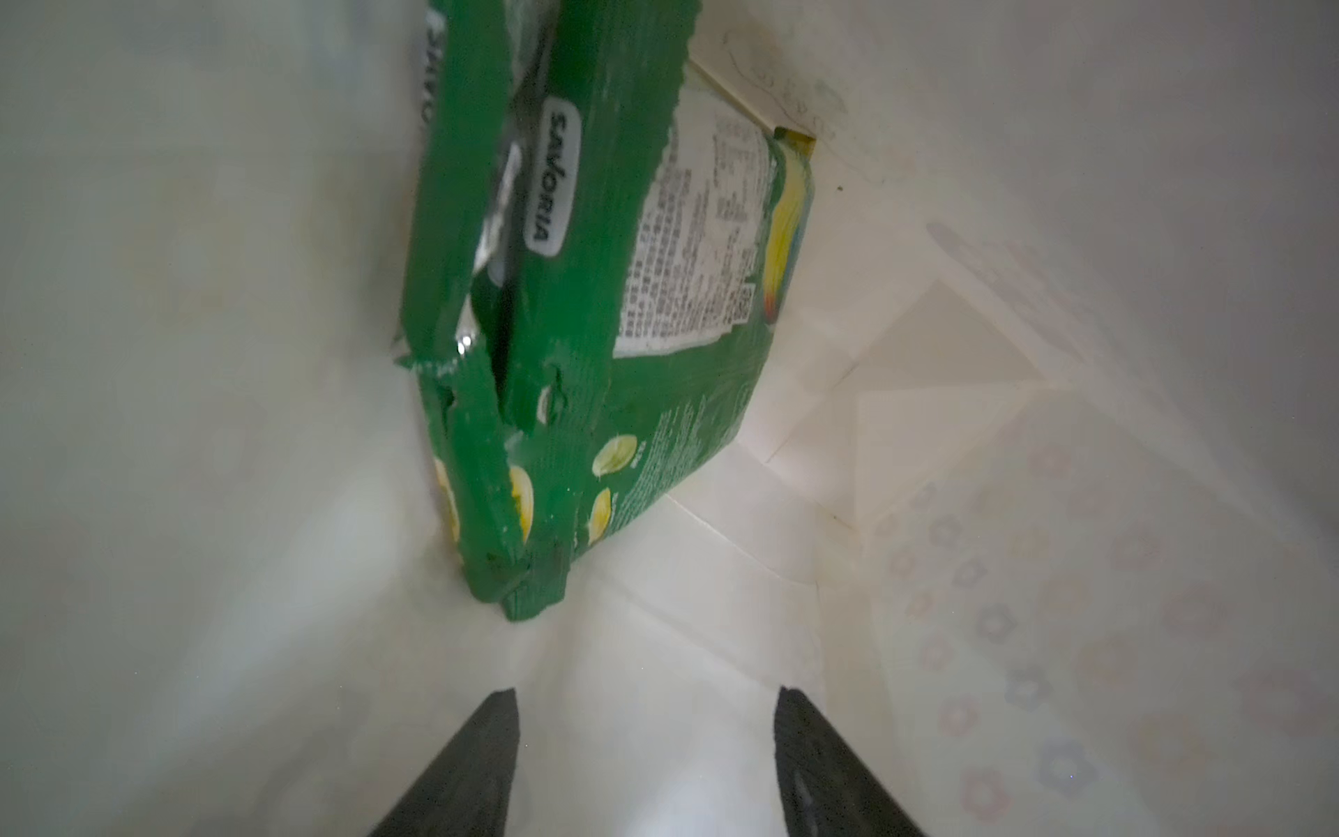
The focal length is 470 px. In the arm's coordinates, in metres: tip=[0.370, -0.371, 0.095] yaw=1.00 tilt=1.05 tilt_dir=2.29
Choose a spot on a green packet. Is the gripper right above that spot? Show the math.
Green packet: at (653, 271)
Spot straight below the gripper: (536, 724)
Error right in the picture ≈ -0.008 m, ignoring height (the point only appears right of the landing spot because of the viewpoint)
Error up in the picture ≈ 0.092 m
Picture right, in the arm's axes = (cos(yaw), sin(yaw)) = (cos(1.00), sin(1.00)) = (0.540, 0.841)
Picture up, in the arm's axes = (-sin(yaw), cos(yaw)) = (-0.841, 0.540)
Move = error right · picture right + error up · picture up = -0.008 · (0.540, 0.841) + 0.092 · (-0.841, 0.540) = (-0.082, 0.043) m
Target = tip + move = (0.370, -0.371) + (-0.082, 0.043) = (0.288, -0.328) m
Distance to move = √((-0.082)² + 0.043²) = 0.093 m
Lined up (within 0.02 m)? 0.093 ≥ 0.02, so no
